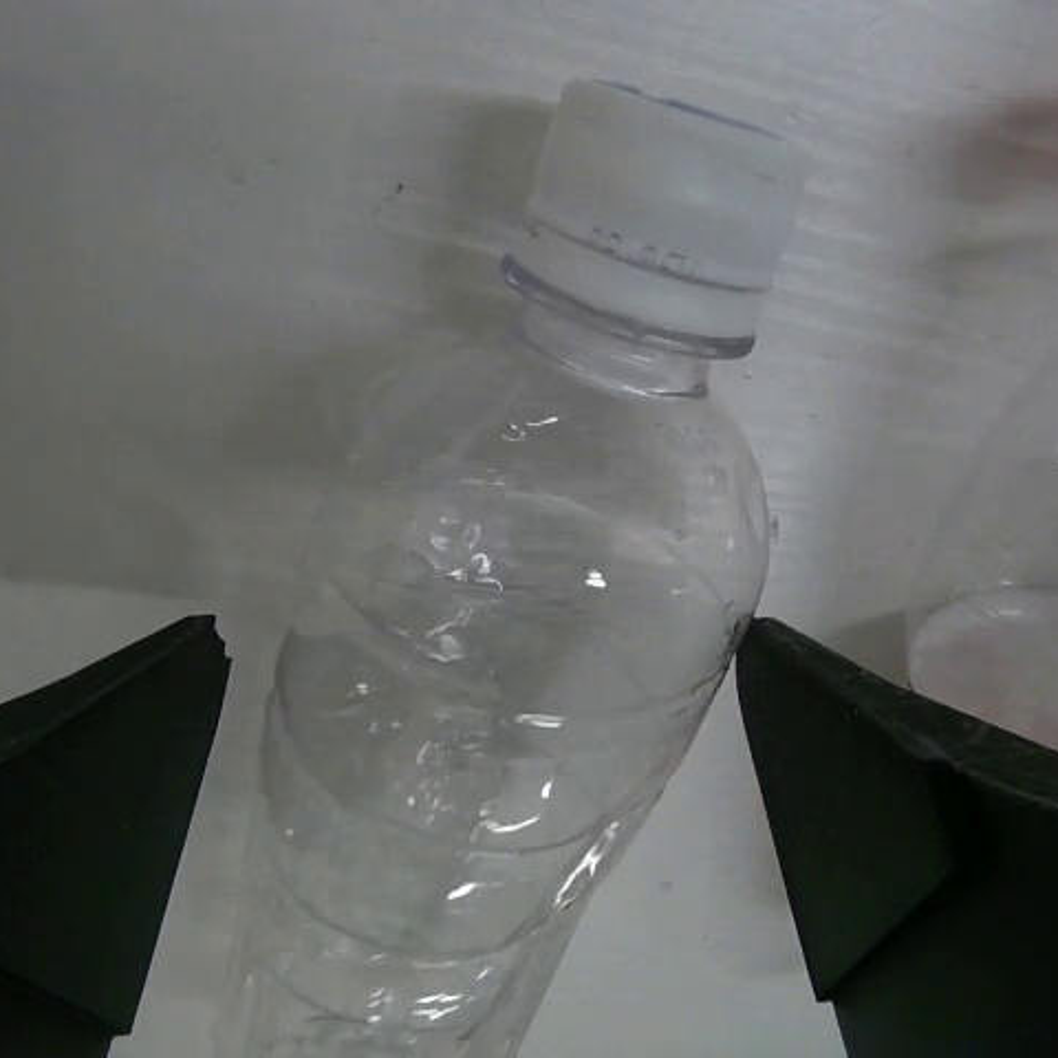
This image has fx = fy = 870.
**How much is the width of the white cap, in m?**
Best guess: 0.041 m.

**Okay, the bottle at x=541, y=549 versus the white cap: which one's closer to the camera?**
The white cap, by the look of it.

**If I drew a straight line from the bottle at x=541, y=549 to the white cap at x=664, y=203, how long would it be, in m?**
Around 0.058 m, point to point.

